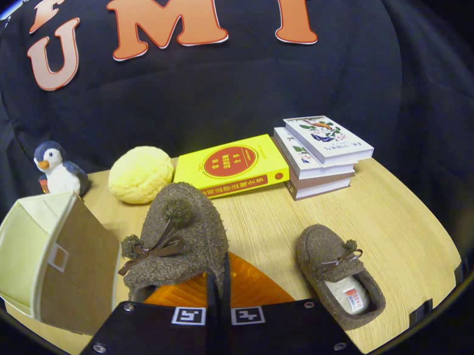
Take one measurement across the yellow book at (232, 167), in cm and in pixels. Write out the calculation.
Physical span ≈ 26.1 cm
Edges: (173, 181), (282, 156)
Apparent span = sqrt((282 - 173)^2 + (181 - 156)^2) = 112 px
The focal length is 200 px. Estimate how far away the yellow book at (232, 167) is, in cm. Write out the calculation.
Depth = focal length * physical span / apparent span = 200 * 26.1 / 112 = 46.6 cm
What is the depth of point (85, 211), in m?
0.282
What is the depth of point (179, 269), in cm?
10.7
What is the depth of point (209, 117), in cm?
64.1
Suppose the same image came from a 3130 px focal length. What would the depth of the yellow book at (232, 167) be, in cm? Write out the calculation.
Depth = focal length * physical span / apparent span = 3130 * 26.1 / 112 = 729.4 cm
